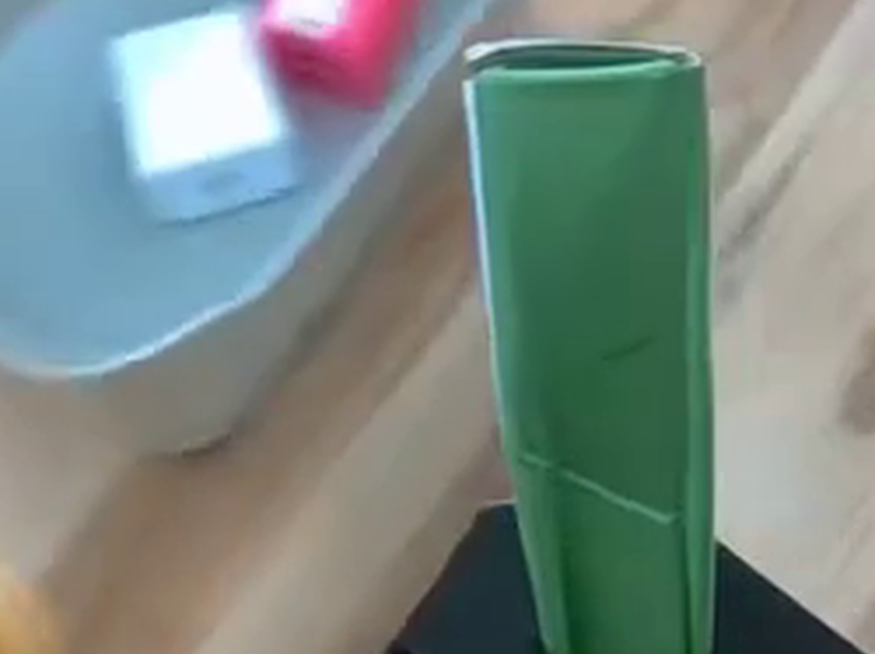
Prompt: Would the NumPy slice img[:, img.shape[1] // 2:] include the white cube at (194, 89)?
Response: no

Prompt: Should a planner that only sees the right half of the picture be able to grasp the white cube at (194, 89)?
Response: no

